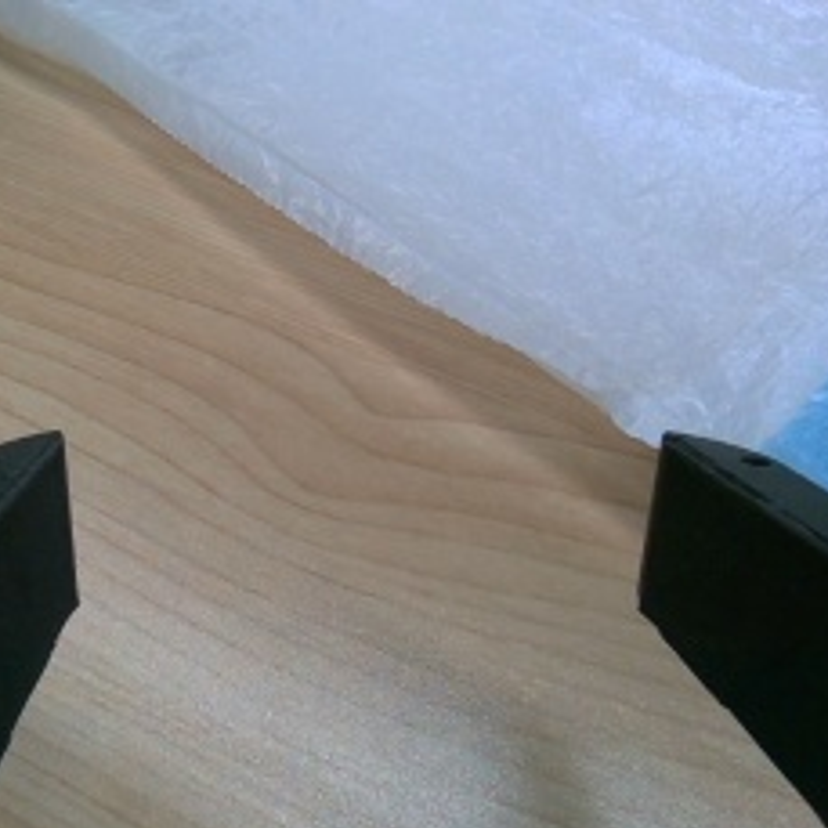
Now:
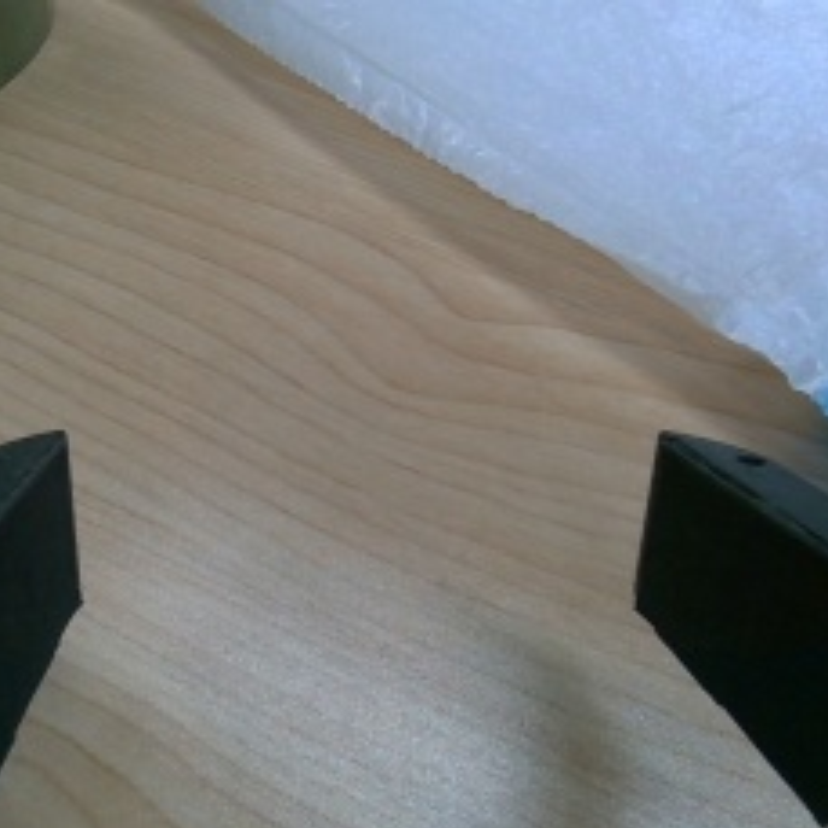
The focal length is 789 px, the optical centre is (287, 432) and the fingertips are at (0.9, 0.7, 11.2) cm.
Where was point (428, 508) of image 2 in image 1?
[335, 615]
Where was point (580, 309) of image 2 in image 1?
[491, 401]
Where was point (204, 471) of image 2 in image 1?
[116, 585]
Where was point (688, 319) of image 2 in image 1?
[594, 411]
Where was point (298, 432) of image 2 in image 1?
[210, 539]
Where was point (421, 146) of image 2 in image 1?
[334, 243]
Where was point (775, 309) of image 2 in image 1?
[673, 401]
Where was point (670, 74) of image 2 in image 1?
[583, 157]
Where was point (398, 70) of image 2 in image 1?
[314, 167]
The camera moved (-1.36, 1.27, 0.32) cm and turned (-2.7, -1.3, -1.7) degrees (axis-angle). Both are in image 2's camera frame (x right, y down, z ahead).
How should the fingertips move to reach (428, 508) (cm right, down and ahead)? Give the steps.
In image 1: (335, 615)
Lens distortion: small
Without the rotation = (335, 615) rotated by (2.7, 1.3, 1.7) degrees = (348, 578)
Disparity in x = 348 - 428 = -80 px
Pixels from centre = 348 - 287 = 61 px
Depth = (focal length · move right - pixels from centre · move ahead) / disparity = (789 · (-1.36) - 61 · 0.32) / (-80) = (-1073.04 - 19.52) / (-80) = -1092.56 / (-80) = 13.7 cm
Right of the camera = (x - centre x) · depth / focal length = (428 - 287) · 13.7 / 789 = 2.4 cm
Down from the camera = (y - centre y) · depth / focal length = (508 - 432) · 13.7 / 789 = 1.3 cm
Offset = (right, down, depth) - fingertips = (2.4, 1.3, 13.7) - (0.9, 0.7, 11.2) = (1.5, 0.6, 2.5) cm
Between the fingers? no
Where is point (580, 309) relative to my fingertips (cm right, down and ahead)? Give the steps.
In image 1: (491, 401)
Lens distortion: small
Without the rotation = (491, 401) rotated by (2.7, 1.3, 1.7) degrees = (512, 370)
Disparity in x = 512 - 580 = -68 px
Pixels from centre = 512 - 287 = 225 px
Depth = (focal length · move right - pixels from centre · move ahead) / disparity = (789 · (-1.36) - 225 · 0.32) / (-68) = (-1073.04 - 72) / (-68) = -1145.04 / (-68) = 16.8 cm
Right of the camera = (x - centre x) · depth / focal length = (580 - 287) · 16.8 / 789 = 6.2 cm
Down from the camera = (y - centre y) · depth / focal length = (309 - 432) · 16.8 / 789 = -2.6 cm
Offset = (right, down, depth) - fingertips = (6.2, -2.6, 16.8) - (0.9, 0.7, 11.2) = (5.3, -3.3, 5.6) cm
Between the fingers? no
